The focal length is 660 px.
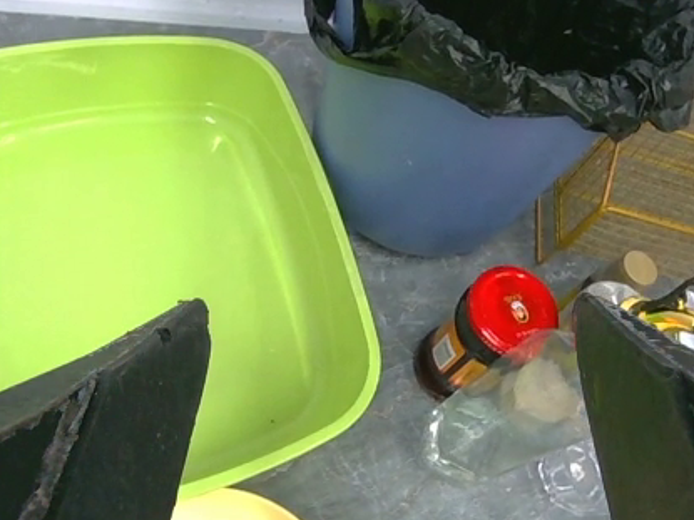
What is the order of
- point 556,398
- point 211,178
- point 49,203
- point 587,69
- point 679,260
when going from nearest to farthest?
point 556,398 < point 587,69 < point 49,203 < point 211,178 < point 679,260

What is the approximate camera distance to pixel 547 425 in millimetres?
360

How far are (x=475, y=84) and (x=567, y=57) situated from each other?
225 mm

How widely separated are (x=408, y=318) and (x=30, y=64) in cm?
36.6

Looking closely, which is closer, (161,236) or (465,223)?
(465,223)

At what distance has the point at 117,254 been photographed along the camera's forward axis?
0.54 meters

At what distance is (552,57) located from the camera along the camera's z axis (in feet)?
1.78

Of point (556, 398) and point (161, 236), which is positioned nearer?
point (556, 398)

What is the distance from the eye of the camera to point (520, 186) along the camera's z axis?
0.47 meters

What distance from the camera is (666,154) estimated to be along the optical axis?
74.2 centimetres

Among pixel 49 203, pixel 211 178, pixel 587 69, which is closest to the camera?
pixel 587 69

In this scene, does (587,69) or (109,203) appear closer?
(587,69)

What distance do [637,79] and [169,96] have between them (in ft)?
1.32

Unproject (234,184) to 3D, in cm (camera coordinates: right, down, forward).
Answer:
(-9.9, -6.7, 59.1)

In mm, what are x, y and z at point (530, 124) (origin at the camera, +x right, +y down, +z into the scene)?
(112, -82, 388)

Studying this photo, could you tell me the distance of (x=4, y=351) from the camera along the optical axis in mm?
485

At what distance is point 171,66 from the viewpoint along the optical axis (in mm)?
567

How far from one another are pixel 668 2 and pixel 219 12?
0.45 metres

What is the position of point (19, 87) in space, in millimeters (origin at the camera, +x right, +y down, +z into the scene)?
(-259, -137, 534)

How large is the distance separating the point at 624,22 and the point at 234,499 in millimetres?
435

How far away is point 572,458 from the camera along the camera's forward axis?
0.54m

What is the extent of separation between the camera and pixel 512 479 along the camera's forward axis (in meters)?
0.53
